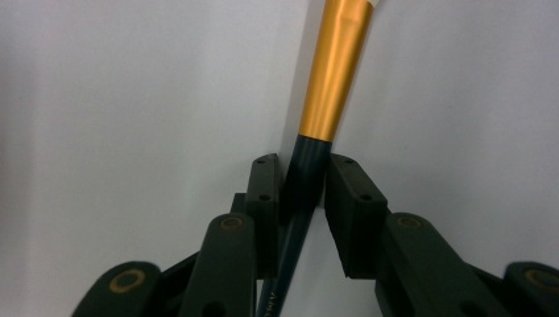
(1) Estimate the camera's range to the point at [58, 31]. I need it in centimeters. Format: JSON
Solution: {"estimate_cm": 10.5}
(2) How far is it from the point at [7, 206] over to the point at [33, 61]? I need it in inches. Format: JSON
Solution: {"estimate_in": 2.4}
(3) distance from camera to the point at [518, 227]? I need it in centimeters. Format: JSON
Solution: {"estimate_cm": 11.6}
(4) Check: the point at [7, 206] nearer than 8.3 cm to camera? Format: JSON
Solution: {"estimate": false}
